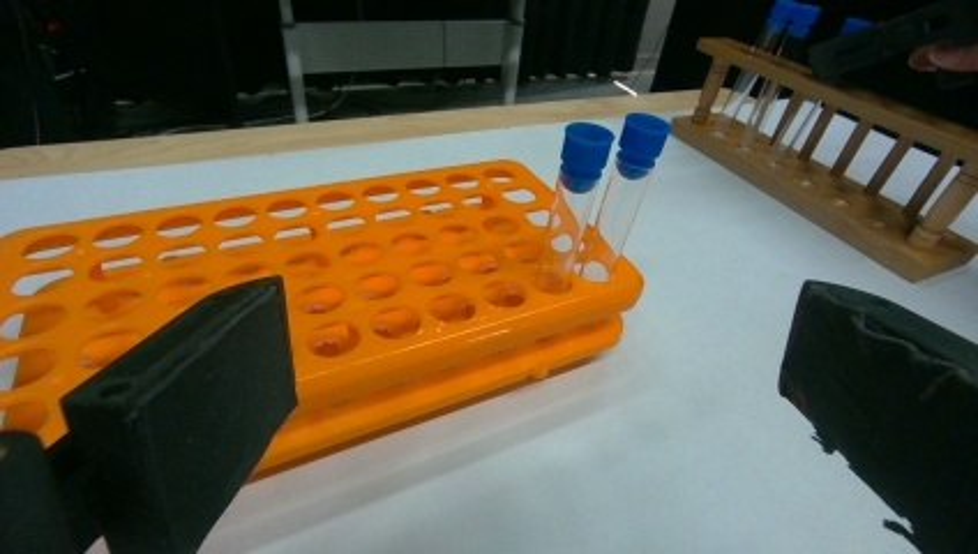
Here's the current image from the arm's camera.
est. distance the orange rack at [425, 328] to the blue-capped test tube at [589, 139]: 8.6cm
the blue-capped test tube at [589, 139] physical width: 1.3cm
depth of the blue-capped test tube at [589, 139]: 16.1cm
